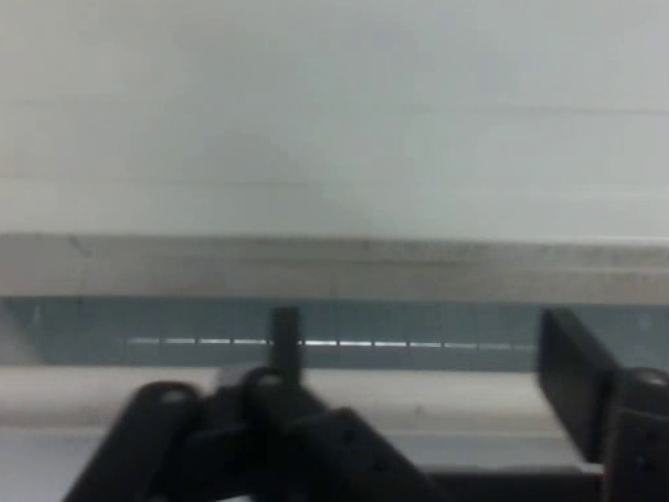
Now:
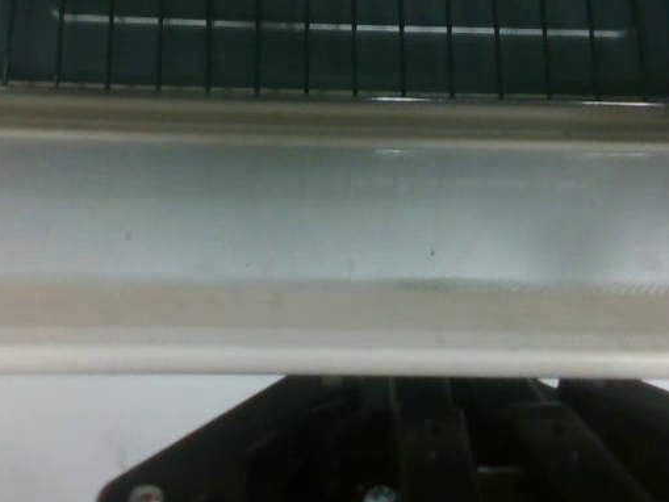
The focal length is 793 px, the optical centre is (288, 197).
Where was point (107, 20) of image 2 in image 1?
[160, 344]
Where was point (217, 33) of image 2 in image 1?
[241, 352]
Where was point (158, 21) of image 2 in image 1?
[197, 344]
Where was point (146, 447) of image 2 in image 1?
out of view
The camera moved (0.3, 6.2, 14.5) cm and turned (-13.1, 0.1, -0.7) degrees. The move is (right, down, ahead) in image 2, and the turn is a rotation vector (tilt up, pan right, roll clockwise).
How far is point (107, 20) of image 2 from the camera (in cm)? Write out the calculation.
Match in image 1: (160, 344)
Lens distortion: small
Without the rotation = (160, 344) rotated by (13.1, -0.1, 0.7) degrees = (160, 159)
Disparity in y = 159 − 20 = 139 px
Pixels from centre = 159 − 197 = -38 px
Depth = (focal length × move down − pixels from centre × move ahead) ÷ disparity = (793 × 6.2 − (-38) × 14.5) ÷ 139 = (4916.6 − (-551)) ÷ 139 = 5467.6 ÷ 139 = 39.3 cm
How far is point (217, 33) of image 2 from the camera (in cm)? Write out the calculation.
Match in image 1: (241, 352)
Lens distortion: small
Without the rotation = (241, 352) rotated by (13.1, -0.1, 0.7) degrees = (240, 168)
Disparity in y = 168 − 33 = 135 px
Pixels from centre = 168 − 197 = -29 px
Depth = (focal length × move down − pixels from centre × move ahead) ÷ disparity = (793 × 6.2 − (-29) × 14.5) ÷ 135 = (4916.6 − (-420.5)) ÷ 135 = 5337.1 ÷ 135 = 39.5 cm
